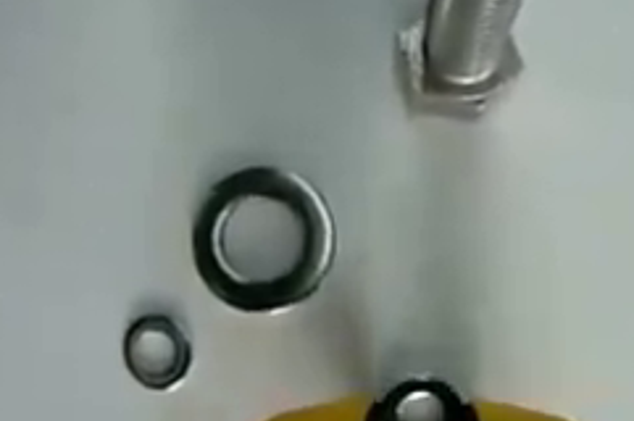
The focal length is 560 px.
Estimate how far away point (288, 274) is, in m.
0.128
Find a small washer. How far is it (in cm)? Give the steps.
Pixel: (256, 182)
Endpoints: (263, 167), (263, 311)
Apparent size = 311 - 167 = 144 px
Actual size ≈ 3.5 cm
Depth = focal length · actual size / apparent size = 560 · 3.5 / 144 = 13.6 cm
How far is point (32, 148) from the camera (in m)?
0.138
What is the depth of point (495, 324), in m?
0.127
